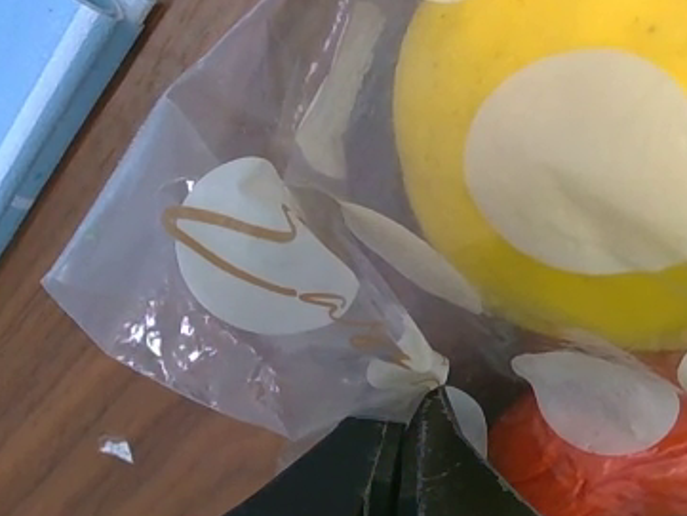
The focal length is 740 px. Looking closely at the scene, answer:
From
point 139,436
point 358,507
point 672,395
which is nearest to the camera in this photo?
point 358,507

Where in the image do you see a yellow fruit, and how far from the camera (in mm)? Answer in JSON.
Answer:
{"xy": [668, 84], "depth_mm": 73}

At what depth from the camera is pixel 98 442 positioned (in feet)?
0.61

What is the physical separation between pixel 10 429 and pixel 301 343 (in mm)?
96

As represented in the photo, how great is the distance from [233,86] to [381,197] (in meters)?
0.05

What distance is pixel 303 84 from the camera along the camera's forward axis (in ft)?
0.43

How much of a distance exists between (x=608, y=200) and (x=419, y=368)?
53 mm

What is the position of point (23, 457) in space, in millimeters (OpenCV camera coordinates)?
(-76, 48, 191)

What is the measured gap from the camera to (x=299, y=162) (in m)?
0.12

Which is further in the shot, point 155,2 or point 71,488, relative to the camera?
point 71,488

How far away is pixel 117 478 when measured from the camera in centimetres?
19.0

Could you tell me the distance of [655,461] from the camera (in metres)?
0.11

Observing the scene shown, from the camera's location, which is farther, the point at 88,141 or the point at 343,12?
the point at 88,141

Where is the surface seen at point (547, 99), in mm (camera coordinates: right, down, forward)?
(23, -18, 81)

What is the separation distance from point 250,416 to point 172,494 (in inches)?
1.52

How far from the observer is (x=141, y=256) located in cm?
15.5

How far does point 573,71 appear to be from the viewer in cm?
7.9

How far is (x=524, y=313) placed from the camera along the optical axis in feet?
0.32
